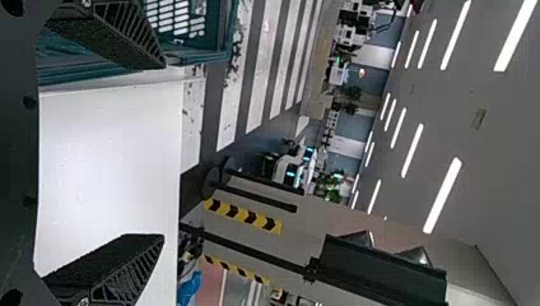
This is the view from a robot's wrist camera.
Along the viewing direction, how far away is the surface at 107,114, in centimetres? 42.1 cm
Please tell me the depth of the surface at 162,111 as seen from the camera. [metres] 0.544 m
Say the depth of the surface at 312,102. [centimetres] 675.4 cm
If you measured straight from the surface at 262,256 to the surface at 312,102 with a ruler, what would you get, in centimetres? 546.9 cm
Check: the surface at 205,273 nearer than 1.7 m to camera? nope
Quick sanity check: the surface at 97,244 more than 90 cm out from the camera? nope
